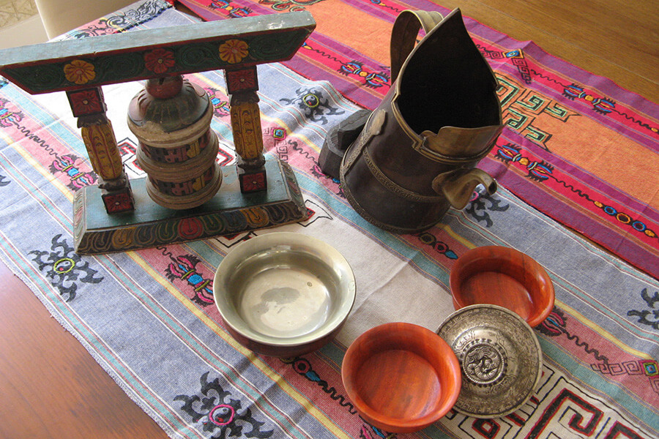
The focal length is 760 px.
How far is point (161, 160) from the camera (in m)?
0.706
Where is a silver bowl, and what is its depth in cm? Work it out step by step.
Position in the image: (283, 293)
Opposite edges: (213, 293), (354, 292)
Size in pixels = √((354 - 213)² + (293 - 292)²) = 141 px
Actual size ≈ 12.8 cm
Depth = focal length · actual size / size in pixels = 760 · 12.8 / 141 = 69.0 cm
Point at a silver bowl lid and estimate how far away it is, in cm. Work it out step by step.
Position in the image: (493, 358)
Opposite edges: (478, 304), (506, 414)
Size in pixels = √((506 - 478)² + (414 - 304)²) = 114 px
Actual size ≈ 9.6 cm
Depth = focal length · actual size / size in pixels = 760 · 9.6 / 114 = 64.0 cm
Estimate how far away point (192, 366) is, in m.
0.682
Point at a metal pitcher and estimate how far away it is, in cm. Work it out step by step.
Position in the image: (425, 127)
Opposite edges: (392, 230), (458, 11)
Size in pixels = √((458 - 392)² + (230 - 11)²) = 229 px
Actual size ≈ 22.4 cm
Depth = focal length · actual size / size in pixels = 760 · 22.4 / 229 = 74.3 cm
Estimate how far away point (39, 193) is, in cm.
80.3
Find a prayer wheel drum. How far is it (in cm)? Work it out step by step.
Position in the image: (175, 142)
Opposite edges: (162, 77), (190, 208)
Size in pixels = √((190 - 162)² + (208 - 77)²) = 134 px
Actual size ≈ 12.3 cm
Depth = focal length · actual size / size in pixels = 760 · 12.3 / 134 = 69.8 cm
